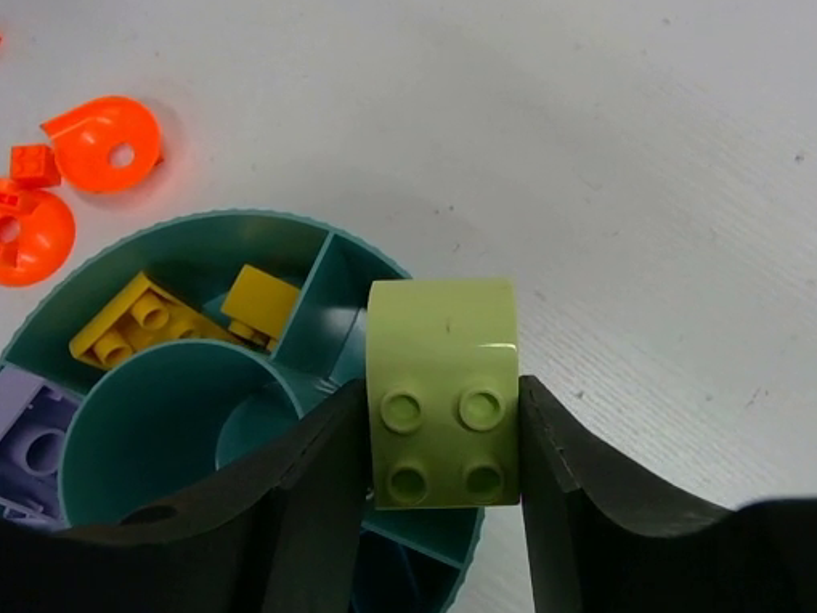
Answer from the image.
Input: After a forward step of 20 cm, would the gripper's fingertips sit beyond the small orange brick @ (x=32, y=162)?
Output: Yes.
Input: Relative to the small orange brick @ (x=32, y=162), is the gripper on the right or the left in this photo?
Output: Right.
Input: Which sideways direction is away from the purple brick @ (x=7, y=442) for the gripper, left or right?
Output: Right.
